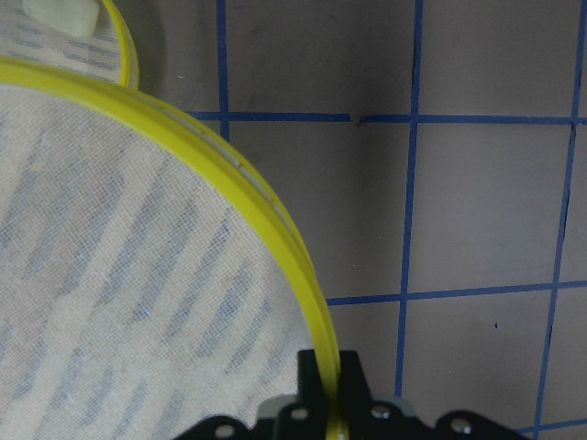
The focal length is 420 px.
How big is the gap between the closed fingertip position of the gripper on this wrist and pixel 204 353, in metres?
0.047

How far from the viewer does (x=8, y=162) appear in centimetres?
14.2

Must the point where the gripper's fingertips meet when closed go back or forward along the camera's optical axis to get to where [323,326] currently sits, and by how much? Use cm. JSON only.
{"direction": "back", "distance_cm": 2.8}

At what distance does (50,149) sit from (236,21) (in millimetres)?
387

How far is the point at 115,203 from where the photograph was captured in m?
0.147

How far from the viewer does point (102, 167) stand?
14.2cm

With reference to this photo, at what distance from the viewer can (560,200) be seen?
1.957 feet

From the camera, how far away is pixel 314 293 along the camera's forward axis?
130 mm

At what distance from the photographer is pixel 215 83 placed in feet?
1.582

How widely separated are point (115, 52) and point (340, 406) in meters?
0.427

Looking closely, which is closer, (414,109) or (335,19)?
(335,19)

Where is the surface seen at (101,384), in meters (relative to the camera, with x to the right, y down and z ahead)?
(-0.077, 0.065, 0.165)

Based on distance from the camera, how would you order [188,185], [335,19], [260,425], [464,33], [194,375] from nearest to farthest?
1. [260,425]
2. [188,185]
3. [194,375]
4. [335,19]
5. [464,33]

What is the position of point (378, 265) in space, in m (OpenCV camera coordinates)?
(0.105, 0.064, 0.563)

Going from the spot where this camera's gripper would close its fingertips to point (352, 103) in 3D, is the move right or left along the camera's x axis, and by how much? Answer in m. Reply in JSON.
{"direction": "right", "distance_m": 0.054}

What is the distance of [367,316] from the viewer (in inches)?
22.64

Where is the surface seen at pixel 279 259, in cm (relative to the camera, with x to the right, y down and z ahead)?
(-0.6, 1.3, 12.5)

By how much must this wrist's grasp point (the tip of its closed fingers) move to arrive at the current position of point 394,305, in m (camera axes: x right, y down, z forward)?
(0.120, 0.061, 0.420)

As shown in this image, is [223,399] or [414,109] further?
[414,109]

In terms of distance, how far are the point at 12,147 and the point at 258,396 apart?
125 millimetres

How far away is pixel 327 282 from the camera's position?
555mm

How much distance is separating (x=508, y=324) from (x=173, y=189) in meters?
0.615

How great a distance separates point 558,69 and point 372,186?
0.294 metres

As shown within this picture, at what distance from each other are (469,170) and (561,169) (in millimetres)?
142

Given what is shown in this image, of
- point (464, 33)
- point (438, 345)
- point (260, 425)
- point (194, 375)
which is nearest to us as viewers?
point (260, 425)

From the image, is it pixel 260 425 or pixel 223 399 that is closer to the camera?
pixel 260 425

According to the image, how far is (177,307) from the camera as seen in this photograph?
158 millimetres
